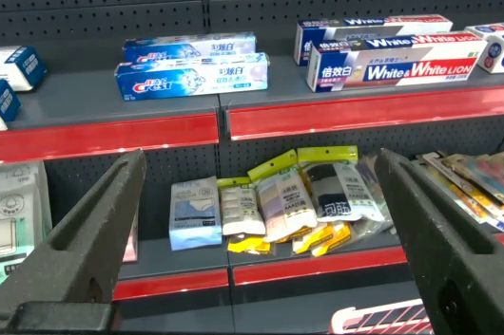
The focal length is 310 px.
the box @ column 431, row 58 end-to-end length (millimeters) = 241
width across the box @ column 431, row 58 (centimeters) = 6.3
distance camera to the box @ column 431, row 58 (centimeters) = 41.5
